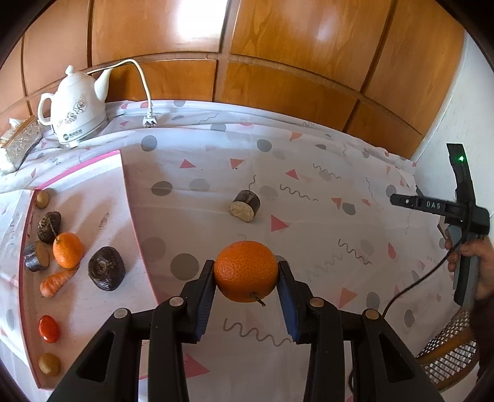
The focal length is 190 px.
**Question:** Taking x as the pixel column, increasing rightward, which object would argmax over x return: the orange located at (x=246, y=270) or the large dark fruit located at (x=106, y=267)?
[a] the large dark fruit [b] the orange
**Answer:** [b]

**Question:** If someone meant to list the orange located at (x=246, y=270) and the large dark fruit located at (x=106, y=267) from left to right but mistakenly went right to left, which would they name first, the orange located at (x=246, y=270) or the large dark fruit located at (x=106, y=267)?
[a] the large dark fruit [b] the orange
**Answer:** [b]

**Question:** For the pink-edged board located at (x=109, y=199) to come early in a sideways sweep across the picture, which side should the sweep start on, right or left?
[a] right [b] left
**Answer:** [b]

**Question:** Moving the large dark fruit located at (x=106, y=267) and the orange located at (x=246, y=270) only sideways so that one eclipses the other as seen from the camera, which does the eclipsing, the orange located at (x=246, y=270) or the large dark fruit located at (x=106, y=267)?
[a] the large dark fruit [b] the orange
**Answer:** [b]

**Question:** Swinging the camera left or right: which one points it more at the pink-edged board located at (x=109, y=199)?
[a] right [b] left
**Answer:** [b]

**Question:** Would the camera flash's light be stronger by the time it reached the large dark fruit located at (x=106, y=267) than at the orange located at (x=246, y=270)?
[a] no [b] yes
**Answer:** [a]

